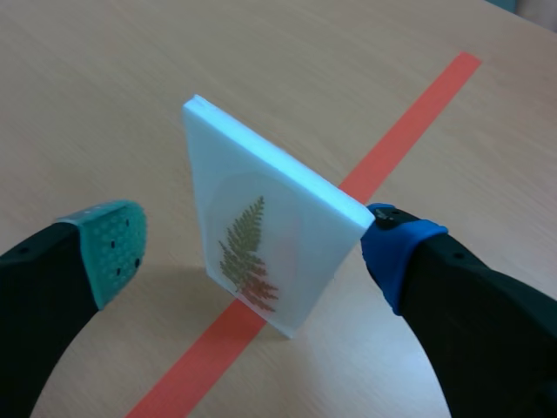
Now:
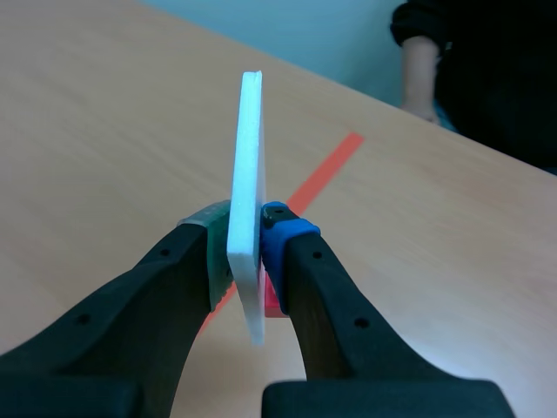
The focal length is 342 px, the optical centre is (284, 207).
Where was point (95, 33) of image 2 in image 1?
out of view
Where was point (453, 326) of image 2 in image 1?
out of view
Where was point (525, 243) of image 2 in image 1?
out of view
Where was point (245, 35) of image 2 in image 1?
out of view
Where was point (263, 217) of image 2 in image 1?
on the gripper
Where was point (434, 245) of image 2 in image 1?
out of view
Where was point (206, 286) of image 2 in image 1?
on the gripper
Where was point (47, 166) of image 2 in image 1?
[42, 87]
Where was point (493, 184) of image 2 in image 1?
out of view
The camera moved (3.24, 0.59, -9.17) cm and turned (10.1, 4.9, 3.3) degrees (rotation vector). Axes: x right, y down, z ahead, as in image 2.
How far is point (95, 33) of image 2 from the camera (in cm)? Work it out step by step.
In image 1: out of view, so can't triangulate
Estimated depth ≈ 52.4 cm
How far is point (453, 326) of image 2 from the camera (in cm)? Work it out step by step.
In image 1: out of view, so can't triangulate
Estimated depth ≈ 27.5 cm
